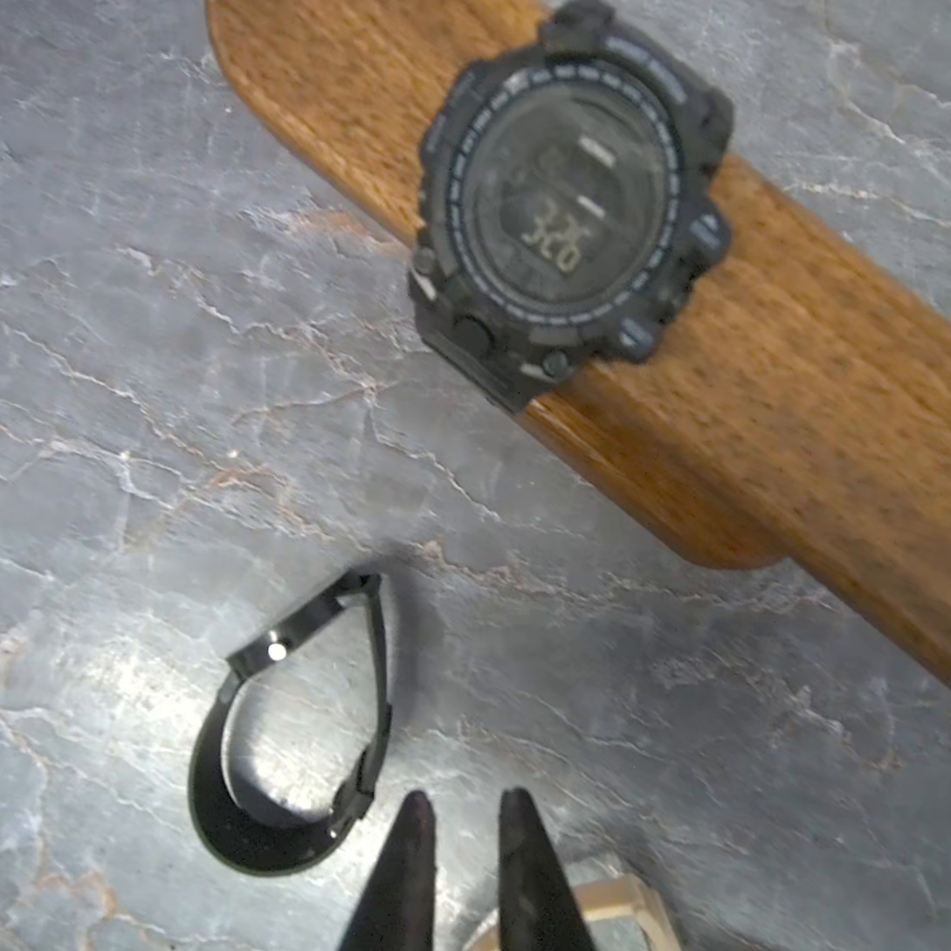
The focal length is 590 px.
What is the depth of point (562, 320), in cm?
9.9
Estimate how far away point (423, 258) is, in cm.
10.4
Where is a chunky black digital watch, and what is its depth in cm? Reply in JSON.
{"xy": [571, 237], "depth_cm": 9.8}
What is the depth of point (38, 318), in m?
0.19
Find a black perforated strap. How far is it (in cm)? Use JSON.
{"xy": [262, 849], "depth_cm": 16.5}
